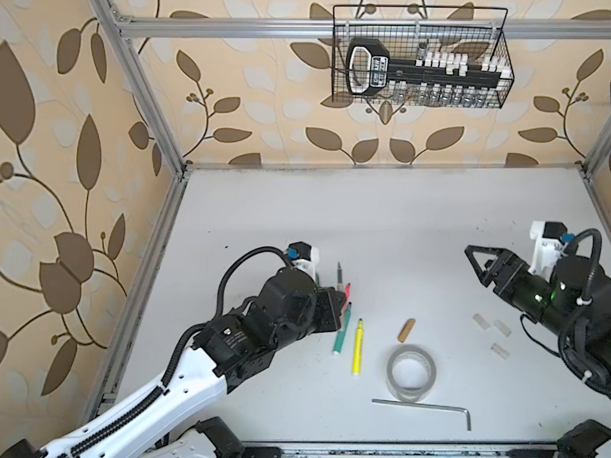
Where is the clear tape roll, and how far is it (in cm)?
(412, 372), 86.3 cm
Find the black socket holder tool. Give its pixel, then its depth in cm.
(370, 70), 85.3 cm
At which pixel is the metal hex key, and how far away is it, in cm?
(426, 406), 82.3 cm
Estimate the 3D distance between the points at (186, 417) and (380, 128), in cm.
84.6
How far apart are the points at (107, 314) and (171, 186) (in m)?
0.42
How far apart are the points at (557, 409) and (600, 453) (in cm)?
19.2
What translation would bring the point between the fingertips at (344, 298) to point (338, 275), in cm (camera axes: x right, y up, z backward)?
-1.1, 4.0, -1.5
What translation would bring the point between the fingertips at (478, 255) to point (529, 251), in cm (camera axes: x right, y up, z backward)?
5.5, 1.5, 8.3
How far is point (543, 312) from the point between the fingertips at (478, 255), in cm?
15.8
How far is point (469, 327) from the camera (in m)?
0.92
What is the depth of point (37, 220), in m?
0.74
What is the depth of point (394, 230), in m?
1.08
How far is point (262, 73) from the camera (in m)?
1.03
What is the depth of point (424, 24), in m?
0.92
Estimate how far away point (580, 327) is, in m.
0.54
